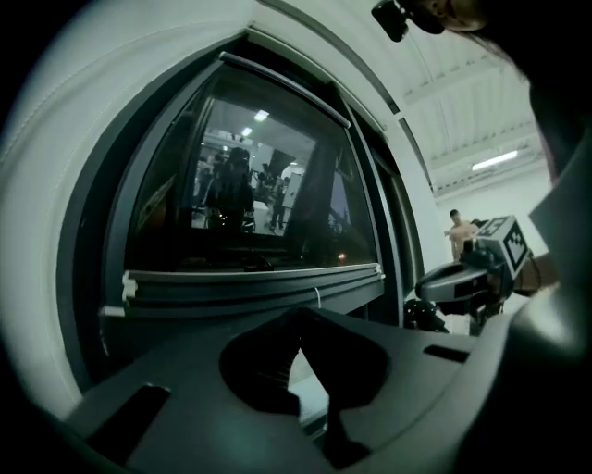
| grey rail in frame | 1. |
| camera range to pixel (287, 254) | 285 mm. |
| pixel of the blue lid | Not in frame. |
